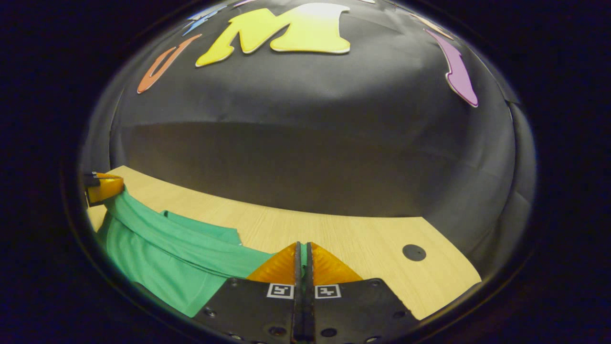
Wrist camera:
- Which is closer: the spot at 331,268, the spot at 282,168?
[a] the spot at 282,168
[b] the spot at 331,268
- [b] the spot at 331,268
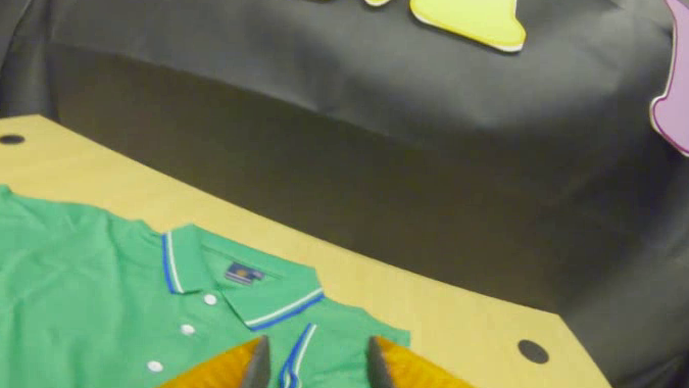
- Which is closer: the spot at 119,296, the spot at 590,301?
[a] the spot at 590,301
[b] the spot at 119,296
- [b] the spot at 119,296
